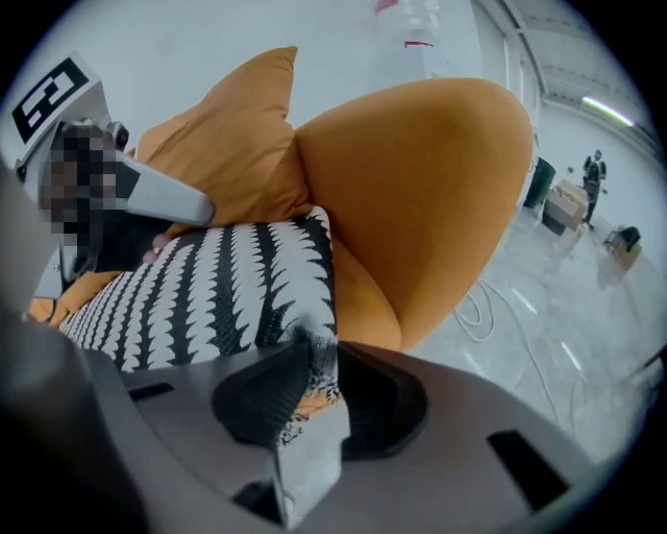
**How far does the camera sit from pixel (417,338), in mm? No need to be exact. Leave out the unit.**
169

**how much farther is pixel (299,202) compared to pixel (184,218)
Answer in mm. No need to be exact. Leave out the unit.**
172

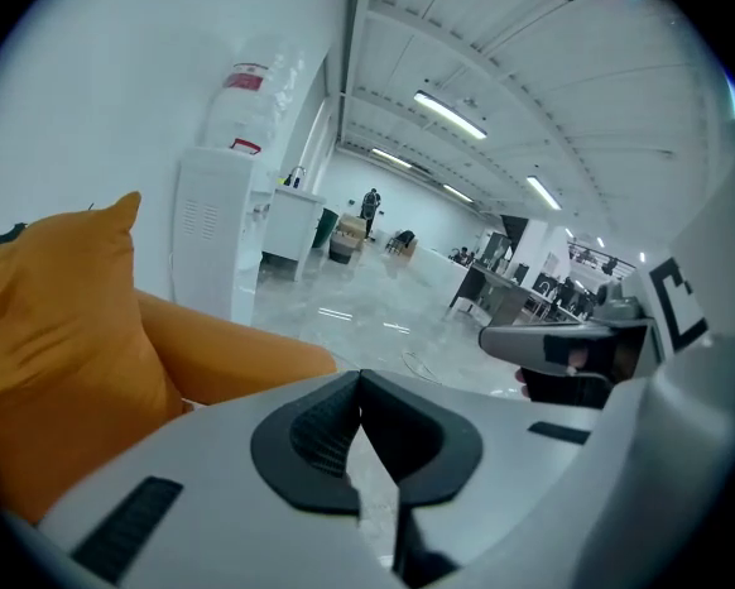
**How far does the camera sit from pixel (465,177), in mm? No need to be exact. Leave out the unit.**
4066

